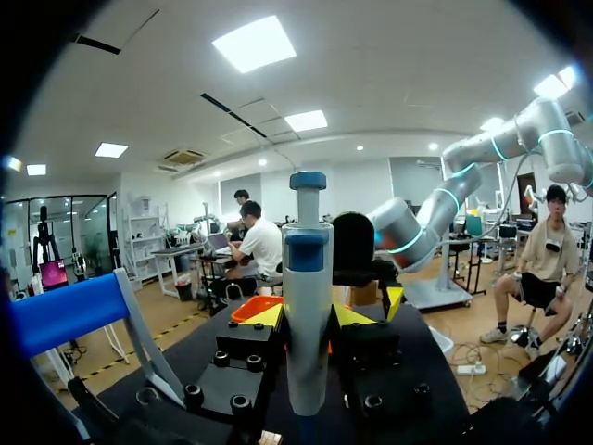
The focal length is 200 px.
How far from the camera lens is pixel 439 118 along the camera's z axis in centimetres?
239.9

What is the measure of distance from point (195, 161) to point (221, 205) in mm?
2532

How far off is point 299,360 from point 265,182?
5.955 meters

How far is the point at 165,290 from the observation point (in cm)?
266.4

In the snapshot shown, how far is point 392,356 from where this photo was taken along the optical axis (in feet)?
0.212

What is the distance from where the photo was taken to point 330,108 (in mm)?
2497

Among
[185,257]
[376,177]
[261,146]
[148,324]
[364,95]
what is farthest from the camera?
[376,177]

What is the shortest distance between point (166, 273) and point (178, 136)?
10.716 feet

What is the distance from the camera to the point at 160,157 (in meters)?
3.072

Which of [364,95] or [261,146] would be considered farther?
[261,146]

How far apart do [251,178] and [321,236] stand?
622.5 cm

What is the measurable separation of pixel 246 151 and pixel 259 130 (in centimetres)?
98.6

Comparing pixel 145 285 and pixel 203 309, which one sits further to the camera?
pixel 145 285

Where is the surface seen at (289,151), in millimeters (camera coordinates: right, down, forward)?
(-340, -1756, 4081)

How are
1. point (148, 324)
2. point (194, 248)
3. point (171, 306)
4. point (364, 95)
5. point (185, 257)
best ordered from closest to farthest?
point (148, 324), point (364, 95), point (171, 306), point (194, 248), point (185, 257)

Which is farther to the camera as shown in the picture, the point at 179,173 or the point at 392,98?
the point at 179,173

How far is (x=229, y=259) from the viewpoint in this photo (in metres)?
1.895

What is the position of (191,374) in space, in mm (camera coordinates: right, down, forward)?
(-257, 323, 301)

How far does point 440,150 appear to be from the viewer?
3.841 metres

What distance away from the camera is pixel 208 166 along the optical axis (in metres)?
4.088

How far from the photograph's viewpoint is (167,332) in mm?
1561

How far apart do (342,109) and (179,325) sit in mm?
3634

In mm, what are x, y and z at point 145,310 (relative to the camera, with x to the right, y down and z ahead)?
(-2308, 1144, 1983)
